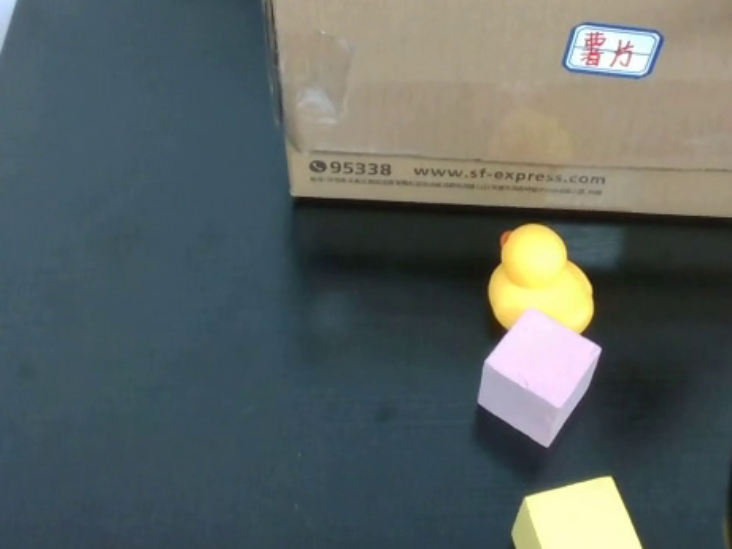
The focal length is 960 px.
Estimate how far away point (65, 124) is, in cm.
53.1
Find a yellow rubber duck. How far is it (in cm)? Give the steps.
Location: (539, 280)
Opposite edges: (492, 274), (588, 280)
Apparent size = √((588 − 492)² + (280 − 274)²) = 96 px
True size ≈ 4.5 cm
Distance from the camera = focal length × true size / apparent size = 960 × 4.5 / 96 = 45.0 cm
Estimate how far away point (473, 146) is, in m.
0.463
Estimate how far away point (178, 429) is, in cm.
41.3
